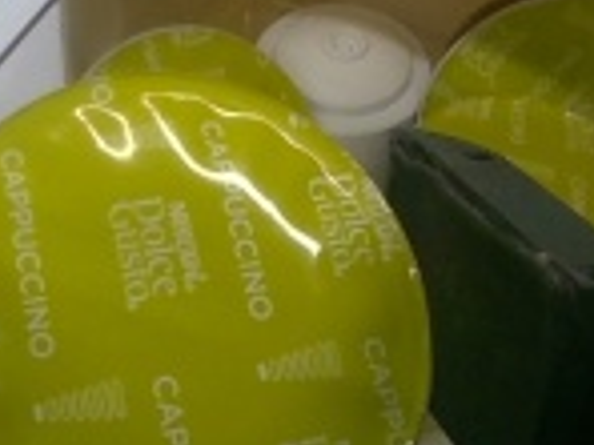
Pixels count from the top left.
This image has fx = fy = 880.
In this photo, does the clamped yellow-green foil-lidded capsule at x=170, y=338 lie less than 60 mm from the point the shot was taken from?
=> no
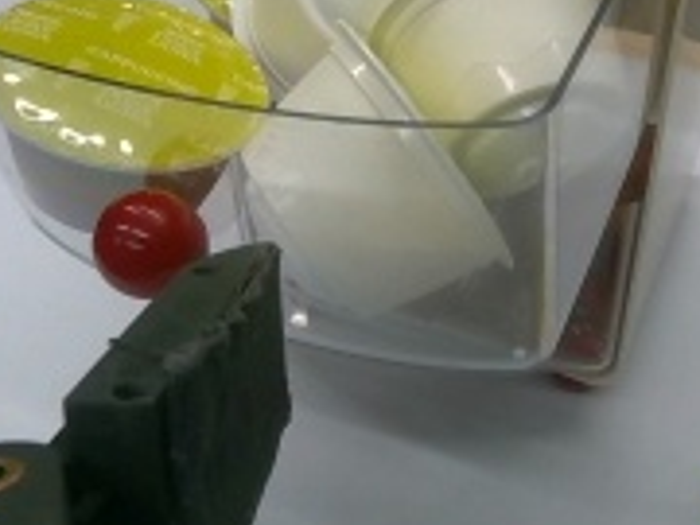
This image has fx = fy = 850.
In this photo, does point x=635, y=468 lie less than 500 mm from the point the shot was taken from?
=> yes
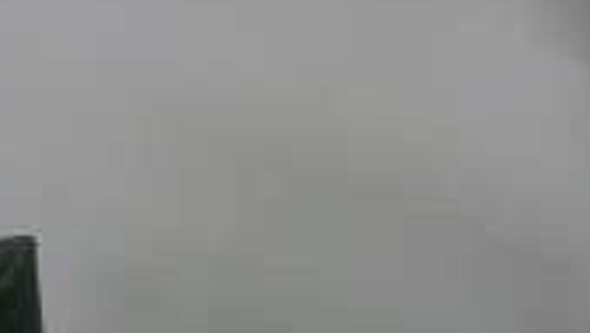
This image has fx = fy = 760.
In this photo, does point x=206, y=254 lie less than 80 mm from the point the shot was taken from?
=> no
